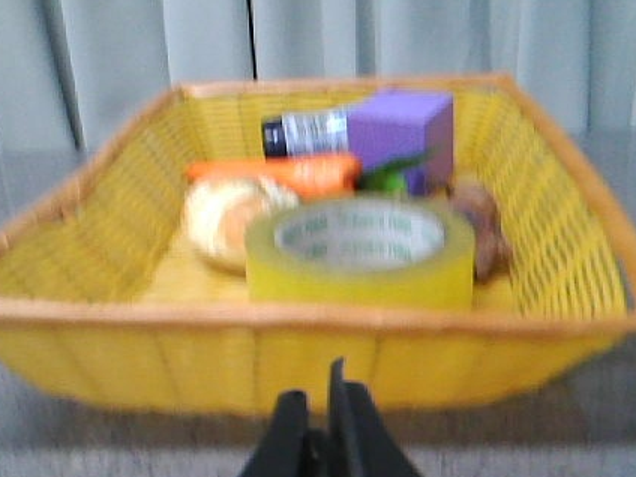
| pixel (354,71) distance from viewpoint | 744 millimeters. |
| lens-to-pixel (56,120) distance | 777 millimeters. |
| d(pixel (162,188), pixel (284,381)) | 262 millimeters. |
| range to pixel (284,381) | 305 millimeters. |
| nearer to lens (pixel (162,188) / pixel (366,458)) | Pixel (366,458). |
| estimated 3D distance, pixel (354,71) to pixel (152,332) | 513 millimeters. |
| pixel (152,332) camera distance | 285 millimeters. |
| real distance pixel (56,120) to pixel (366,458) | 759 millimeters. |
